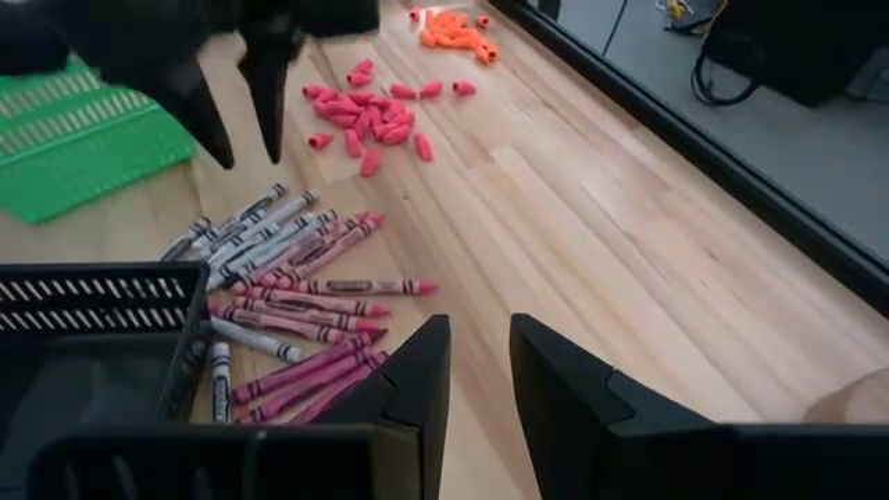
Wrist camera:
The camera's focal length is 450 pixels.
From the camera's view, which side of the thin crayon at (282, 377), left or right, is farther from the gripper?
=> left
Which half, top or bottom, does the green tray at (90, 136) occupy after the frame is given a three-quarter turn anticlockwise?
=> top
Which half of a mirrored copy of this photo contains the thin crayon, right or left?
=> right
